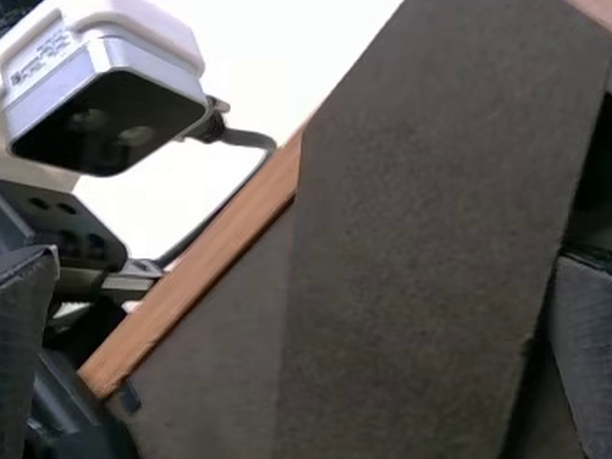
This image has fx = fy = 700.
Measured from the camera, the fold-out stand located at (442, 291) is 0.11m away.
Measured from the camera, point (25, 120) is 0.15m away.
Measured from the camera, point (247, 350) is 0.13m away.
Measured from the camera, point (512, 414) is 0.10m away.
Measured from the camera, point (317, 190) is 0.12m away.
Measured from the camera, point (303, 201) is 0.12m away.
